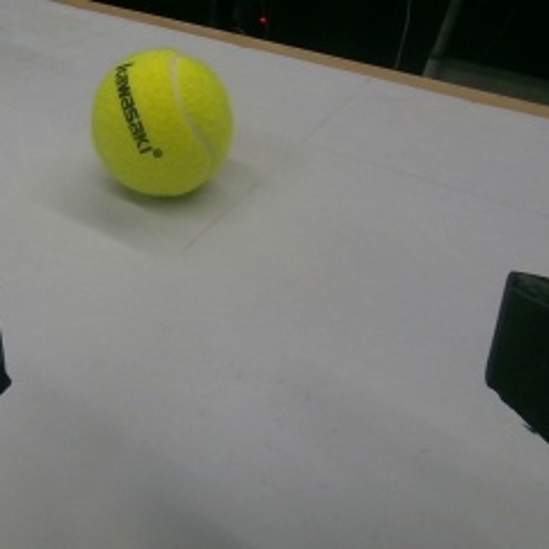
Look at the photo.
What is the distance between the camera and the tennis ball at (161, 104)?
The camera is 199 mm from the tennis ball at (161, 104).

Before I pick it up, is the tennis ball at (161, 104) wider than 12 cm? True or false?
False

